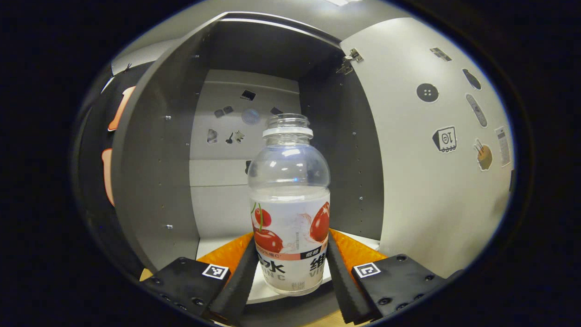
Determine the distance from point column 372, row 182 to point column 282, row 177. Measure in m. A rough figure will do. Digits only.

0.24

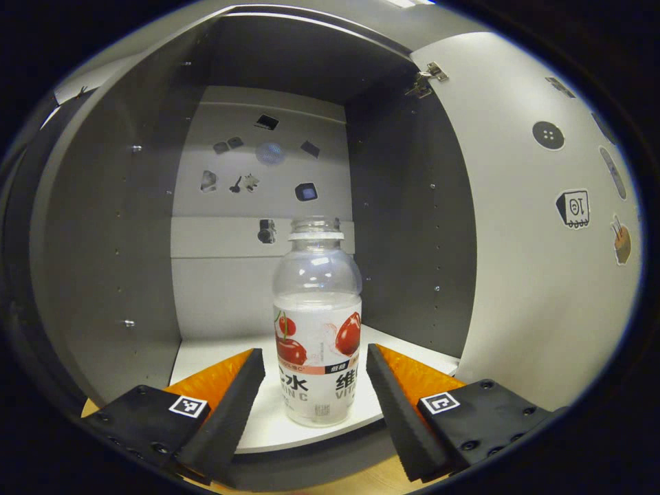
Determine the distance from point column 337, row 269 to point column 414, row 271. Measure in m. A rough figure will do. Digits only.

0.22

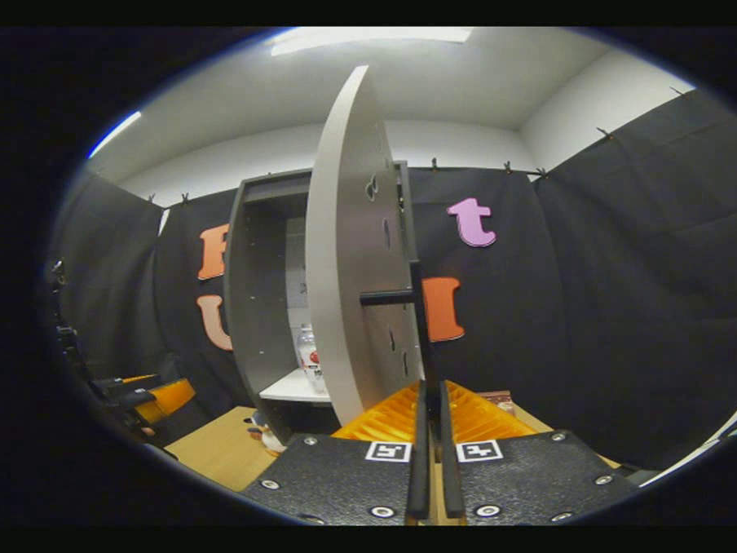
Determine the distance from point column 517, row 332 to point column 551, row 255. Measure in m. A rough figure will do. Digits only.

0.47

